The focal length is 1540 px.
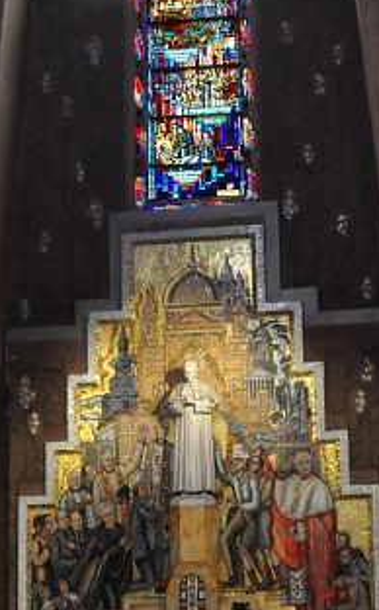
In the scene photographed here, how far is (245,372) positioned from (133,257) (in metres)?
1.85

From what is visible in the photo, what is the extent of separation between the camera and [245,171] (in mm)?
17587

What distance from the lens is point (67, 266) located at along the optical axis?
17.5 meters

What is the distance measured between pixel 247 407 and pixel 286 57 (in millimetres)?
4075

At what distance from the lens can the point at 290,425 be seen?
54.6 ft

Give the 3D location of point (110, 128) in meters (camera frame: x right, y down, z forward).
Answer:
(-0.91, -2.04, 17.78)

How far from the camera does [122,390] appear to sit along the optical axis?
1704cm

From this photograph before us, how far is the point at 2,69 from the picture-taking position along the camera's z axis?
16.7 m

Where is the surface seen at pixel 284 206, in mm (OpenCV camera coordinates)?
(1062, -1106, 17244)

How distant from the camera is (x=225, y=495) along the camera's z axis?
16.6m

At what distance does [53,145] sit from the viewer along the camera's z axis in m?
17.8

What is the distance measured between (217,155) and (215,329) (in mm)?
2108

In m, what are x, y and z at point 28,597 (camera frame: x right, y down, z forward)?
(-1.74, 3.15, 16.68)

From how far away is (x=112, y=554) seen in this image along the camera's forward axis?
16.6m

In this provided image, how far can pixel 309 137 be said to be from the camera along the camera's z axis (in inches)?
684

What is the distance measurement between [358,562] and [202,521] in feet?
5.58

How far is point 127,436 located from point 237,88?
425 cm

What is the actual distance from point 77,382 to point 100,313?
2.66 feet
